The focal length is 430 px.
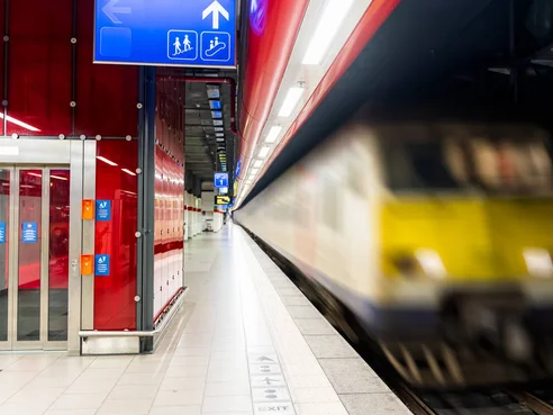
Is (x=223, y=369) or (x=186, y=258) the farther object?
(x=186, y=258)

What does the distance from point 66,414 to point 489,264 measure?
2919 millimetres

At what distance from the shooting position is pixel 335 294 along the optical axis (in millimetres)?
4046

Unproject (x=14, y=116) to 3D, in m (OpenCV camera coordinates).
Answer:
(-2.33, -0.81, 3.92)

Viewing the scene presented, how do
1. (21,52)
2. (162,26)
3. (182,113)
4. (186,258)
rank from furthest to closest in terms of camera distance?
(186,258) → (182,113) → (21,52) → (162,26)

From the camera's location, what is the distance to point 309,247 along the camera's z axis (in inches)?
208

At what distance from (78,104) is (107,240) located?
1.25 meters

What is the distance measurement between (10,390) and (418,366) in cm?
293

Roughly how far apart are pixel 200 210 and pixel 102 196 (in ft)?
92.6

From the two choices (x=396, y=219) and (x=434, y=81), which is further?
(x=434, y=81)

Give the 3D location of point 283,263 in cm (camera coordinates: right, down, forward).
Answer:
(18, 135, 1035)

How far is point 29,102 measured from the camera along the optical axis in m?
3.94

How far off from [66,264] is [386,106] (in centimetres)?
311

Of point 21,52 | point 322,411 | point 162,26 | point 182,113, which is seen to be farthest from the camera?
point 182,113

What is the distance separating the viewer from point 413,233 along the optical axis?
2.87m

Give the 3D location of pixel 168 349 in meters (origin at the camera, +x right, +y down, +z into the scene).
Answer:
(-1.00, 1.31, 4.02)

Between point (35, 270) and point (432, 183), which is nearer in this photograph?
point (432, 183)

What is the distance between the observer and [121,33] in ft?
10.8

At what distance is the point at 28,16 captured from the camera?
3.98 m

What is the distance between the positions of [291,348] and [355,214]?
1376mm

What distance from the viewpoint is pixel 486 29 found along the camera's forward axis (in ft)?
11.7

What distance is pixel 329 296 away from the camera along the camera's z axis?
4511 millimetres

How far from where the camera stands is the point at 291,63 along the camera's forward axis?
9.50 feet
